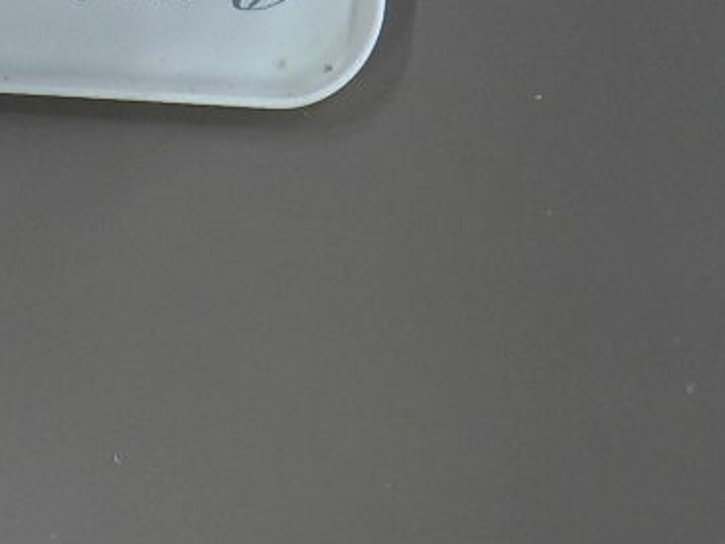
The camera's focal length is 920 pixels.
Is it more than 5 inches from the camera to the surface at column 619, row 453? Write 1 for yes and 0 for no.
1

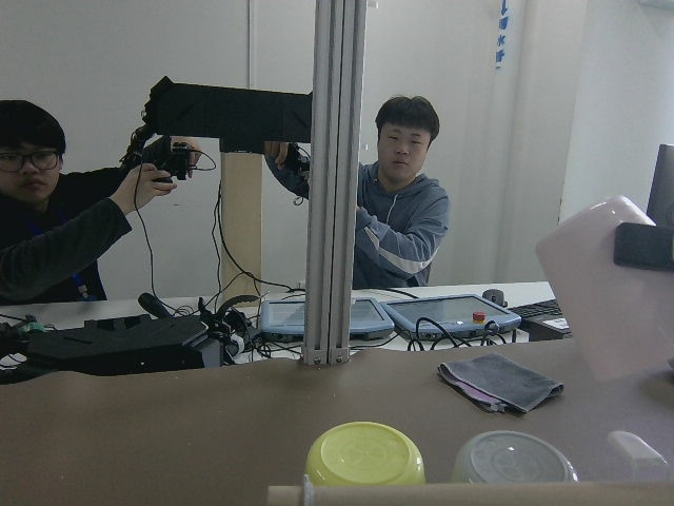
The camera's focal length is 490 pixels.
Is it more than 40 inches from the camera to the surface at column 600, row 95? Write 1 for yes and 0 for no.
1

